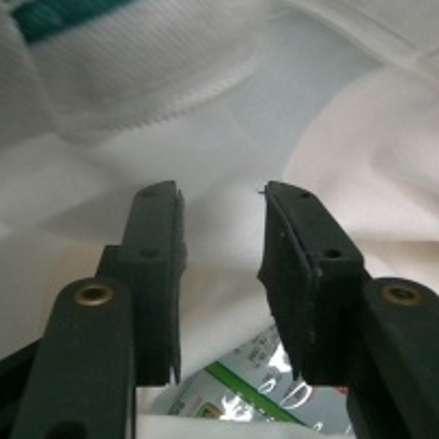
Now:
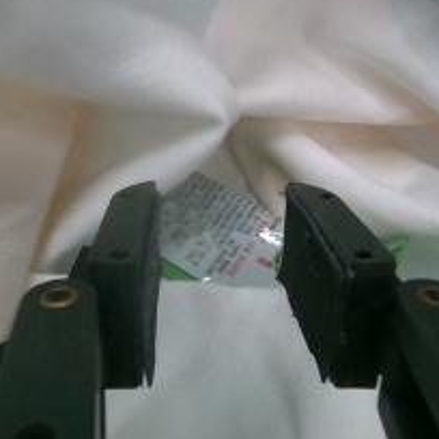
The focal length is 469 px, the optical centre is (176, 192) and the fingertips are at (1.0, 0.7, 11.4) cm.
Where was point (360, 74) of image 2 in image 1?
[425, 198]
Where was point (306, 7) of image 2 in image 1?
[376, 140]
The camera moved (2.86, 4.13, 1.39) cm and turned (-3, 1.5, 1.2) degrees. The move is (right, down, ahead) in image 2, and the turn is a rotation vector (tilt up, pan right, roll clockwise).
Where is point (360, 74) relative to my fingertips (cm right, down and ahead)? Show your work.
In image 1: (425, 198)
Lens distortion: small
Corrected for the turn = (425, 198) rotated by (3, -1.5, -1.2) degrees = (410, 168)
Disparity in y = 168 - 74 = 94 px
Pixels from centre = 168 - 192 = -24 px
Depth = (focal length * move down - pixels from centre * move ahead) / disparity = (469 * 4.13 - (-24) * 1.39) / 94 = (1936.97 - (-33.36)) / 94 = 1970.33 / 94 = 21.0 cm
Right of the camera = (x - centre x) * depth / focal length = (360 - 176) * 21.0 / 469 = 8.2 cm
Down from the camera = (y - centre y) * depth / focal length = (74 - 192) * 21.0 / 469 = -5.3 cm
Offset = (right, down, depth) - fingertips = (8.2, -5.3, 21.0) - (1.0, 0.7, 11.4) = (7.2, -6.0, 9.6) cm
Is that point where the fingertips would close? no
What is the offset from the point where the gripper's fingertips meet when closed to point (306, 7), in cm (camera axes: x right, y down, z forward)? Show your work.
In image 1: (376, 140)
Lens distortion: small
Corrected for the turn = (376, 140) rotated by (3, -1.5, -1.2) degrees = (362, 112)
Disparity in y = 112 - 7 = 105 px
Pixels from centre = 112 - 192 = -80 px
Depth = (focal length * move down - pixels from centre * move ahead) / disparity = (469 * 4.13 - (-80) * 1.39) / 105 = (1936.97 - (-111.2)) / 105 = 2048.17 / 105 = 19.5 cm
Right of the camera = (x - centre x) * depth / focal length = (306 - 176) * 19.5 / 469 = 5.4 cm
Down from the camera = (y - centre y) * depth / focal length = (7 - 192) * 19.5 / 469 = -7.7 cm
Offset = (right, down, depth) - fingertips = (5.4, -7.7, 19.5) - (1.0, 0.7, 11.4) = (4.4, -8.4, 8.1) cm
Is that point where the fingertips would close? no
